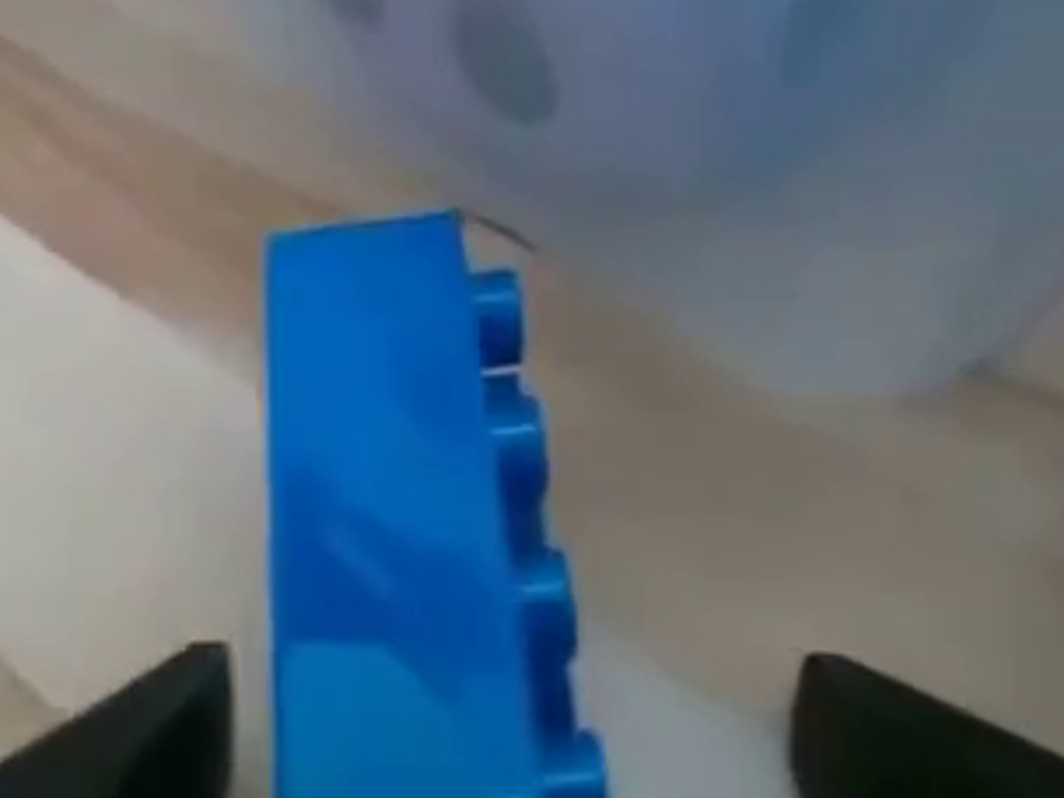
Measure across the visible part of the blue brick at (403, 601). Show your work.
Physical size ≈ 2.4 cm
Edges: (269, 606), (573, 596)
Size in the image = √((573 − 269)² + (606 − 596)²) = 304 px
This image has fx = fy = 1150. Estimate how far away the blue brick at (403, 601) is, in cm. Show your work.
Distance from the camera = focal length × physical size / size in the image = 1150 × 2.4 / 304 = 9.1 cm
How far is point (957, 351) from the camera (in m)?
0.127
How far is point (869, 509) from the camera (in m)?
0.119
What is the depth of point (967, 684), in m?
0.107
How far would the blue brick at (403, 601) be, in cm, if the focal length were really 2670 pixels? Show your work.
Distance from the camera = focal length × physical size / size in the image = 2670 × 2.4 / 304 = 21.1 cm
